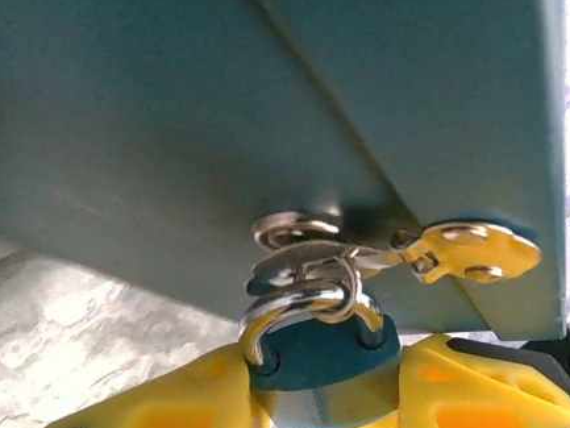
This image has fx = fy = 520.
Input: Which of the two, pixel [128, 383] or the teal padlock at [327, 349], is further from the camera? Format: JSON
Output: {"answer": "pixel [128, 383]"}
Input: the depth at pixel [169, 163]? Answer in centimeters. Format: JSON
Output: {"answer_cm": 6.1}
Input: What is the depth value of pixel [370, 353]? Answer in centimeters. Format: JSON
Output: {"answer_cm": 7.9}
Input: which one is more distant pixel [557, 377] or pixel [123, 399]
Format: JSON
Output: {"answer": "pixel [557, 377]"}
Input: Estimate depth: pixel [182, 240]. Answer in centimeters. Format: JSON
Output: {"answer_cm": 8.1}
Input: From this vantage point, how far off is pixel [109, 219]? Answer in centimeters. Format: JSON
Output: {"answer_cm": 7.7}
